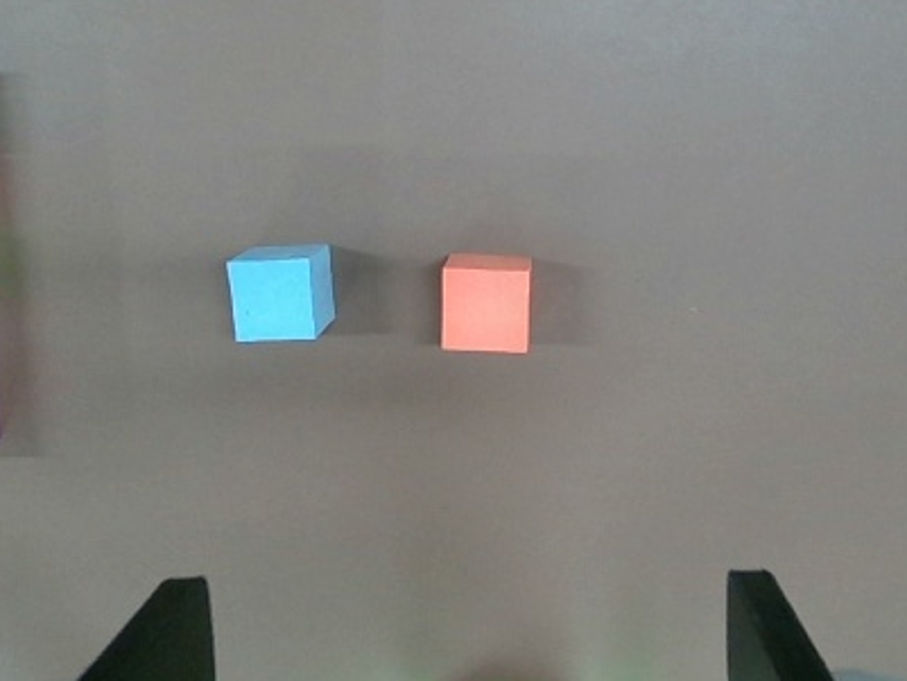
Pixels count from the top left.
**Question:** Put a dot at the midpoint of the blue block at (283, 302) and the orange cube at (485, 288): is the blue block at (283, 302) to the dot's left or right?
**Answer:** left

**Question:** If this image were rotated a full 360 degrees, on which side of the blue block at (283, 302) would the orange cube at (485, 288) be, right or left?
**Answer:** right

